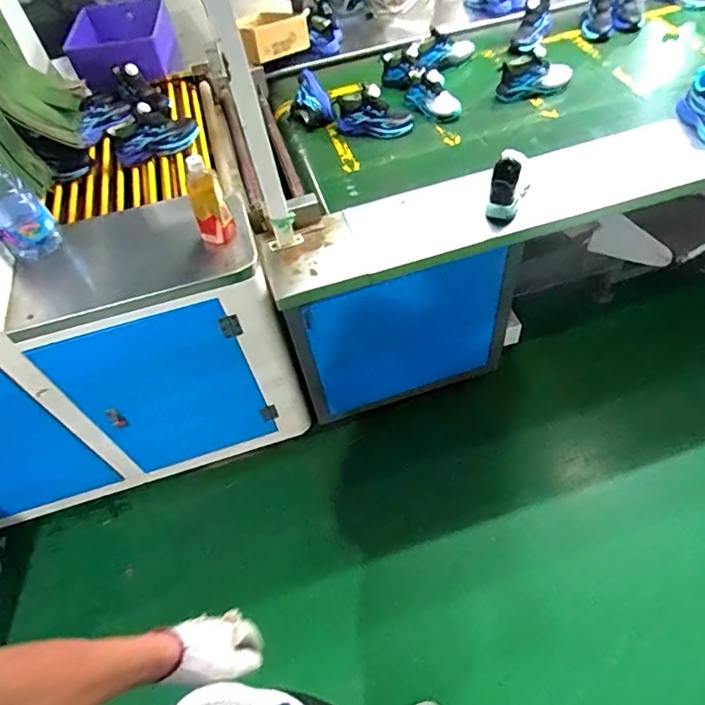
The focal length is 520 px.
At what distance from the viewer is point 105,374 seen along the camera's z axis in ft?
3.86

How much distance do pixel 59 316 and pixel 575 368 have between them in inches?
57.58

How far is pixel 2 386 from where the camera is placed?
113.7 centimetres

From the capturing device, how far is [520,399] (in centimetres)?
163.1

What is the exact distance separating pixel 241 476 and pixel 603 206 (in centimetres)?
123.2

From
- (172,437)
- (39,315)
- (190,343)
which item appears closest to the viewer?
(39,315)

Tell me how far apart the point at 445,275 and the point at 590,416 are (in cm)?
75.5

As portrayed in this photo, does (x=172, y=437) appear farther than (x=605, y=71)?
No

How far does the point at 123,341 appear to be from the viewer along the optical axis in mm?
1108

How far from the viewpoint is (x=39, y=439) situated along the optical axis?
1314 mm

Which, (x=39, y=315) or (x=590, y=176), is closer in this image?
(x=39, y=315)

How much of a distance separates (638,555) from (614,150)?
1067mm

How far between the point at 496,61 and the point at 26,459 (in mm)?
1853

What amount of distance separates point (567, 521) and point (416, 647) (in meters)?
0.51

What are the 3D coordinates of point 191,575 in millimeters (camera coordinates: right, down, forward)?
(-448, 620, 1472)

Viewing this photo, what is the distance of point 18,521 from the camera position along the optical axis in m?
1.53

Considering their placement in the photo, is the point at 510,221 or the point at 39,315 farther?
the point at 510,221

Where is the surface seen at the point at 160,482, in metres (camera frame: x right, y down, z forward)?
(-0.587, 0.396, 1.617)

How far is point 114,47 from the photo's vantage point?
1423 millimetres

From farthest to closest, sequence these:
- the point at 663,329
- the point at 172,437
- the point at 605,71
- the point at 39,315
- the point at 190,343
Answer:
the point at 663,329, the point at 605,71, the point at 172,437, the point at 190,343, the point at 39,315

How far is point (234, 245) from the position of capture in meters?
1.09

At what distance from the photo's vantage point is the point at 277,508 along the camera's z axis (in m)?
1.54

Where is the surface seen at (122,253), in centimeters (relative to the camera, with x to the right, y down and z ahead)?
(-50.6, -21.9, 115.2)
